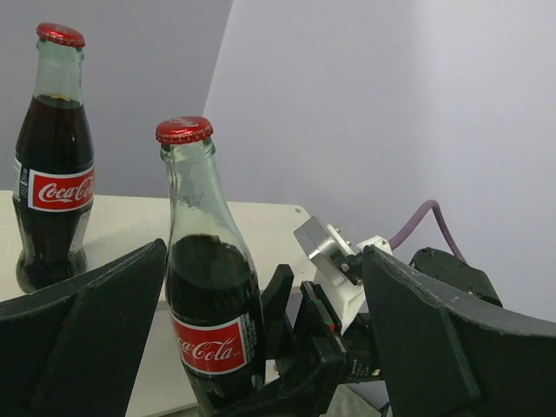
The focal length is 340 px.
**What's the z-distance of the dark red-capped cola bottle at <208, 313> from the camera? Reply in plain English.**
Looking through the camera, the dark red-capped cola bottle at <208, 313> is about 20.2 cm away.

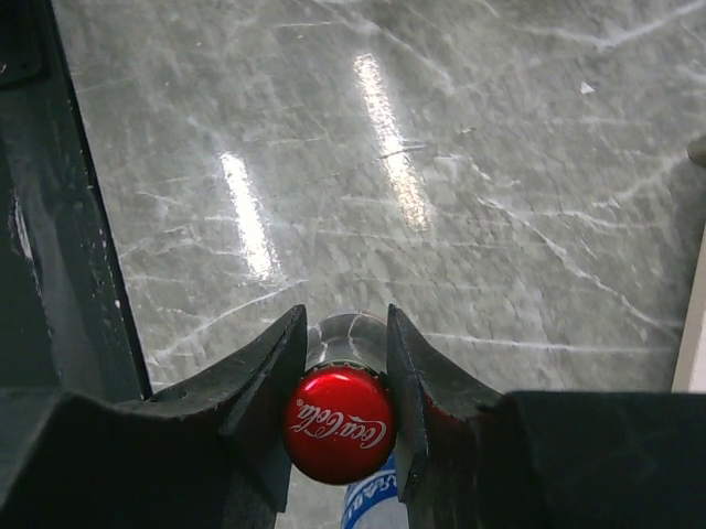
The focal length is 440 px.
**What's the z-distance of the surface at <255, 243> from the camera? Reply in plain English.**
Looking through the camera, the surface at <255, 243> is about 35.8 cm away.

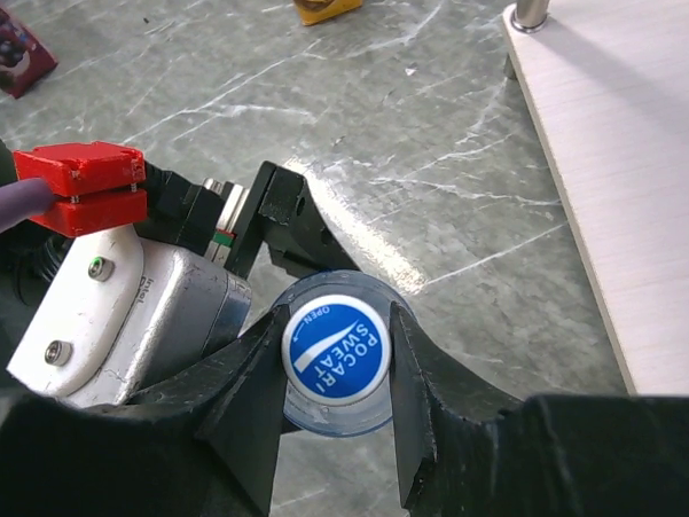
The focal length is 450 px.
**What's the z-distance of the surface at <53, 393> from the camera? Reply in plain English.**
Looking through the camera, the surface at <53, 393> is about 9.9 cm away.

